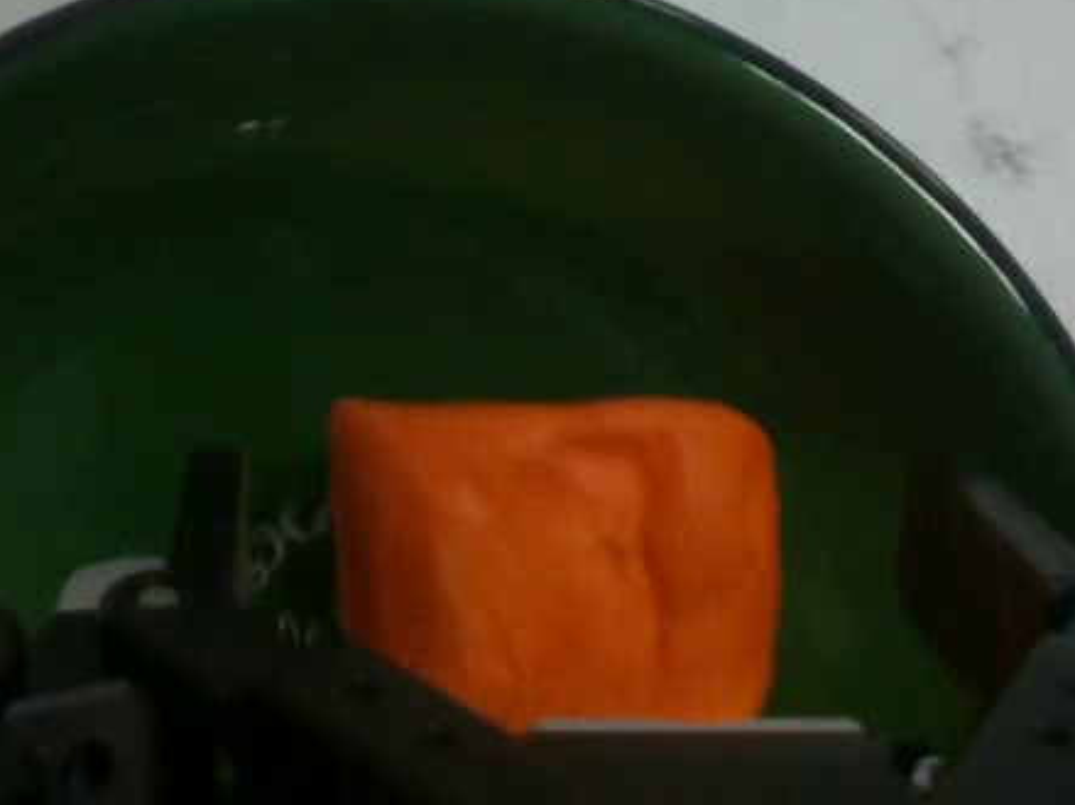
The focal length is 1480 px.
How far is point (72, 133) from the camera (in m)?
0.235
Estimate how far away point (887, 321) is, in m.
0.236
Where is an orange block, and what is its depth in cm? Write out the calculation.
Location: (557, 559)
Edge pixels: (340, 568), (783, 560)
Apparent size = √((783 − 340)² + (568 − 560)²) = 443 px
Physical size ≈ 5.9 cm
Depth = focal length × physical size / apparent size = 1480 × 5.9 / 443 = 19.7 cm
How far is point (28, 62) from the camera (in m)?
0.226
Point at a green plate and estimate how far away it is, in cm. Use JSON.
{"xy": [37, 267], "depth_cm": 24.1}
